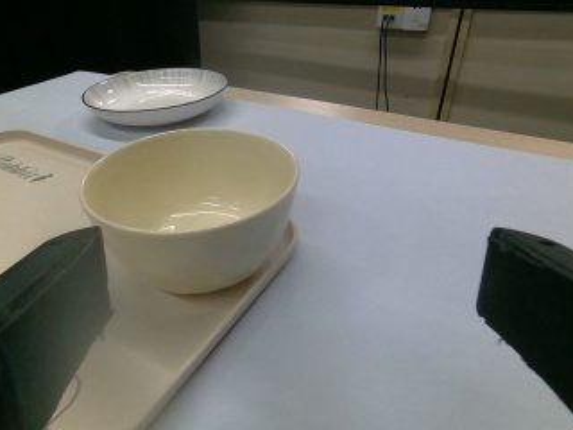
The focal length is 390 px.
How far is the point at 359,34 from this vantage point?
143.3cm

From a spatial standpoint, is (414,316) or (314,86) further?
(314,86)

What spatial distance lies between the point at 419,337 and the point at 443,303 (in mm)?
31

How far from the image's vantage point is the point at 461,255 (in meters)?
0.262

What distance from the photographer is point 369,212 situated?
0.302 metres

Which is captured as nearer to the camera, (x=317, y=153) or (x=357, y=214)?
(x=357, y=214)

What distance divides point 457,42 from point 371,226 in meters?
1.275

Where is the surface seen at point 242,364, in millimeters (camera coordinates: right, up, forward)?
(-22, -75, 194)

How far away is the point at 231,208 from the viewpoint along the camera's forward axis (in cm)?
29.2

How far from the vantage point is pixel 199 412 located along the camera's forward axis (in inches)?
6.80

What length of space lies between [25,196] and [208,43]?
1.644 m

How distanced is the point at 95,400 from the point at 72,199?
0.621ft

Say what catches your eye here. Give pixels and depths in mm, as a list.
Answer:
- bowl (192, 210): 293 mm

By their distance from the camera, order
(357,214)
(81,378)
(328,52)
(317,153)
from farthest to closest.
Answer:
(328,52) → (317,153) → (357,214) → (81,378)

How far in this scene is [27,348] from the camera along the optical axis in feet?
0.191

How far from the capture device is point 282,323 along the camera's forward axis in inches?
8.48

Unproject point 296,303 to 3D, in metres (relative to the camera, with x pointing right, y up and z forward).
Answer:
(0.005, -0.051, 0.227)

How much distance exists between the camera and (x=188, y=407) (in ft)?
0.573
